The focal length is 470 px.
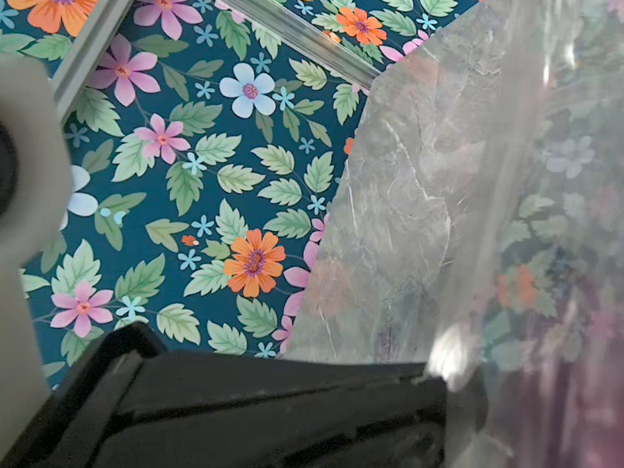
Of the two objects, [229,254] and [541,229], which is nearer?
[541,229]

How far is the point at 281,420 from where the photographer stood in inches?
4.18

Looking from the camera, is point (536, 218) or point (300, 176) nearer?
point (536, 218)

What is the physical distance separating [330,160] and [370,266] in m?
0.355

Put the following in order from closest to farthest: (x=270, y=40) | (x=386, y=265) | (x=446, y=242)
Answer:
(x=446, y=242) → (x=386, y=265) → (x=270, y=40)

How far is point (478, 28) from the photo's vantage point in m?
0.561

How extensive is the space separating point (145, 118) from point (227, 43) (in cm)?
17.8

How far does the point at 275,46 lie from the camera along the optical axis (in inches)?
35.57

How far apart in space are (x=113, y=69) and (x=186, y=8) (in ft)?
0.488

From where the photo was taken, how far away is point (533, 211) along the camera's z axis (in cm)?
34.7

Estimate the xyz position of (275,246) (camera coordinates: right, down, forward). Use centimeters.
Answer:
(-5.2, 1.9, 88.4)

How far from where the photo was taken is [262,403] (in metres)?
0.111

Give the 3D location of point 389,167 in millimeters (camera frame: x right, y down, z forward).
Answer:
(112, -90, 672)

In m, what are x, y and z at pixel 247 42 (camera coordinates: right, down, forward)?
(-0.102, -0.314, 0.887)

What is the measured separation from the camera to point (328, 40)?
35.21 inches

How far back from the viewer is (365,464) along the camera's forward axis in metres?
0.108

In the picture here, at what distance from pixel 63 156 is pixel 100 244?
741 millimetres

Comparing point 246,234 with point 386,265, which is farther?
point 246,234

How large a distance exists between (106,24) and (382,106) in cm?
40.4

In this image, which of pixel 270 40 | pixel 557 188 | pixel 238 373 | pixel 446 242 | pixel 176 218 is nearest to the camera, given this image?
pixel 238 373

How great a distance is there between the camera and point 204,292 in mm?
848

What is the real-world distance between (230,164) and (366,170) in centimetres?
24.4

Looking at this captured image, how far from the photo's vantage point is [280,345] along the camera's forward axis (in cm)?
87.6
